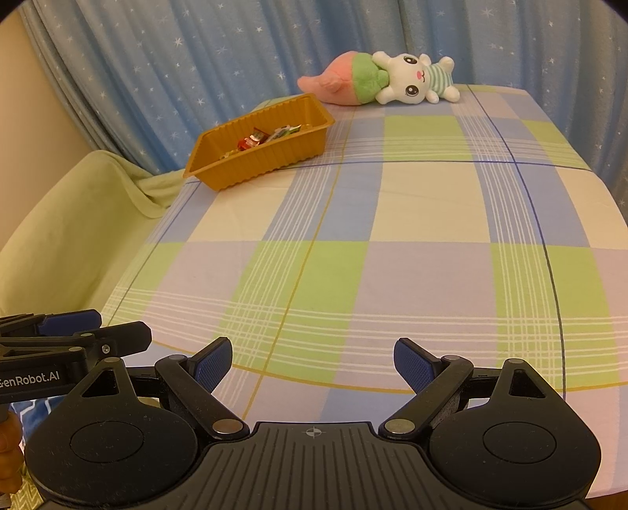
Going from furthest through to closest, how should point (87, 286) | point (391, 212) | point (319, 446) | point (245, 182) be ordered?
point (87, 286) > point (245, 182) > point (391, 212) > point (319, 446)

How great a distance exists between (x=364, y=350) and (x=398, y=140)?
381 millimetres

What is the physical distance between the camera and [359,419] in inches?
8.99

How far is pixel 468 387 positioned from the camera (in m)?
0.08

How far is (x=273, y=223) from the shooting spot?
0.42m

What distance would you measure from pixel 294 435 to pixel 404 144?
1.655 feet

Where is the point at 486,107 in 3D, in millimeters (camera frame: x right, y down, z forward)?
(379, -361, 489)

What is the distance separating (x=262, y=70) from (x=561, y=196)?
0.89 metres

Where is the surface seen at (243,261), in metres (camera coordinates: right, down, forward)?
(-0.094, -0.013, 0.386)

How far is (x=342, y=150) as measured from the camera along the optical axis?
493mm

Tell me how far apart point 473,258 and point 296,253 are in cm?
21.2

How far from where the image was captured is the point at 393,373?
0.807ft

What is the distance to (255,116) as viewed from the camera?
1.878 feet

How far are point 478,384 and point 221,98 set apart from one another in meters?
1.14

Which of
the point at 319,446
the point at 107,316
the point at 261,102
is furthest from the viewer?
the point at 261,102

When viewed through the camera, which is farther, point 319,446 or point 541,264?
point 541,264

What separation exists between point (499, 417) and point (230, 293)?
0.34m

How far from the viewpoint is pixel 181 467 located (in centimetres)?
4.2

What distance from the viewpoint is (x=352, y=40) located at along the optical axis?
701mm

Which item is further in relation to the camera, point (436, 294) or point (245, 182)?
point (245, 182)

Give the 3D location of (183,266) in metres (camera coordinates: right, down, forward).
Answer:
(-0.198, -0.008, 0.418)

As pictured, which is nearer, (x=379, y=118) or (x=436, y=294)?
(x=436, y=294)

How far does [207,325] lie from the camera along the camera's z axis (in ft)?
1.10
